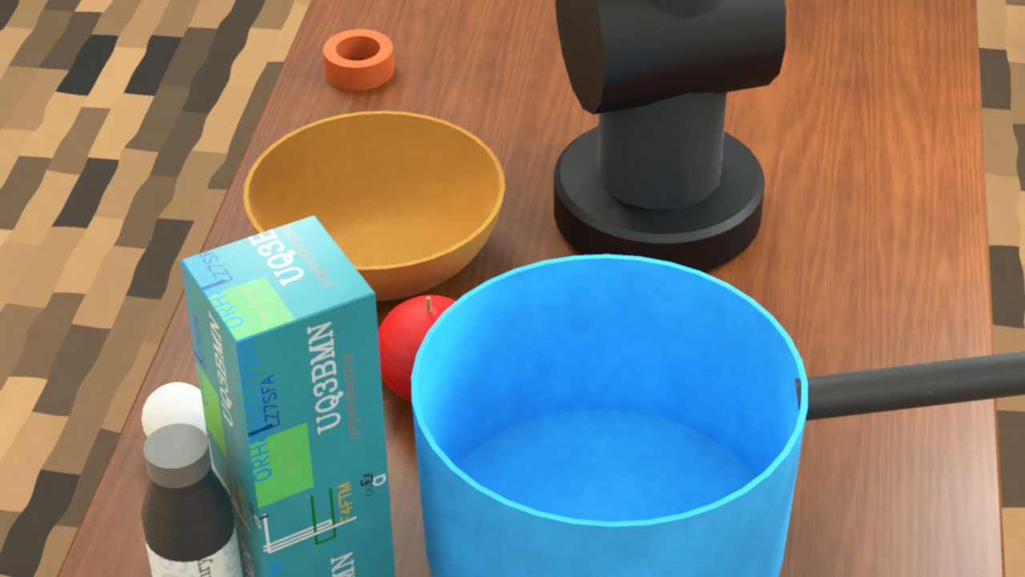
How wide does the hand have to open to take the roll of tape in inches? About 1.9 inches, judging by the image.
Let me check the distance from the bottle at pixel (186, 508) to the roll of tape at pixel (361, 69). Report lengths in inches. That's roughly 20.7 inches.
